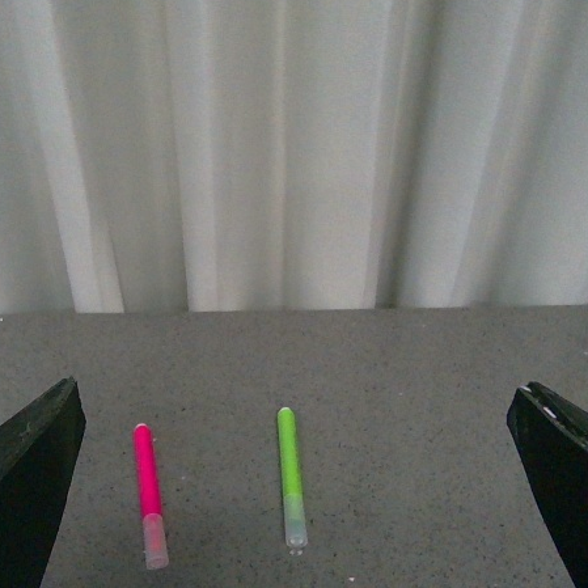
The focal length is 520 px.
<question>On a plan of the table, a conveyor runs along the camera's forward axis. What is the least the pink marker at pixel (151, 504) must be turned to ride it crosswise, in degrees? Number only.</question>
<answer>71</answer>
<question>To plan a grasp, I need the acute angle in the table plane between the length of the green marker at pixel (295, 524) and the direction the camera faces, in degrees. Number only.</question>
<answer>6</answer>
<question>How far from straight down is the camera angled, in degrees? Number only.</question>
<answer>59</answer>
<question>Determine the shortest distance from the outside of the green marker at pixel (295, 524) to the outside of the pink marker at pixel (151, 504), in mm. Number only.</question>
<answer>85</answer>
